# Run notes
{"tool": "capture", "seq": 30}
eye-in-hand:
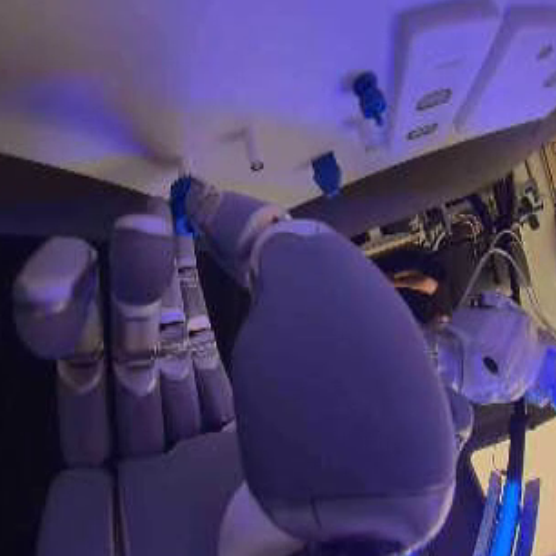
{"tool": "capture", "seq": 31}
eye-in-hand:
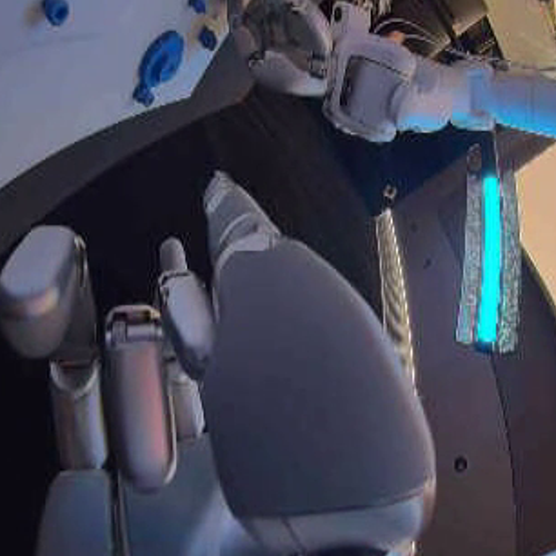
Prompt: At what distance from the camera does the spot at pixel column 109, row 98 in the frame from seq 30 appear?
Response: 0.071 metres

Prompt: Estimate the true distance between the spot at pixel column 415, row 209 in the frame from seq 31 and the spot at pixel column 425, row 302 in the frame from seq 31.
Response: 0.935 metres

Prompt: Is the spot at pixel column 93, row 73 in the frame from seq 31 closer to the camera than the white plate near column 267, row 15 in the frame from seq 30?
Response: no

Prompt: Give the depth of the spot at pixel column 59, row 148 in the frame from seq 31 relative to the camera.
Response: 0.169 metres

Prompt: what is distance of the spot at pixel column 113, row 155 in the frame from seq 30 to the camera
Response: 0.100 metres

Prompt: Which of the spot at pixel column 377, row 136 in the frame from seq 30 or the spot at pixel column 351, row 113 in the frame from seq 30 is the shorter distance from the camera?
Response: the spot at pixel column 351, row 113 in the frame from seq 30

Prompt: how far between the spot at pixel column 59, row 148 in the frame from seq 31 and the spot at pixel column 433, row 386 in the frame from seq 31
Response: 1.797 metres

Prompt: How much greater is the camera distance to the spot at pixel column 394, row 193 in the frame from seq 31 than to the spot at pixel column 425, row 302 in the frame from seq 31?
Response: 0.763 metres

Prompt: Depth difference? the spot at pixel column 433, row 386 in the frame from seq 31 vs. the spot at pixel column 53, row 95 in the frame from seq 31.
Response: 1.219 metres

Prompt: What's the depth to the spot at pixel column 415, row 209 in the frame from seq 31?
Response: 2.267 metres

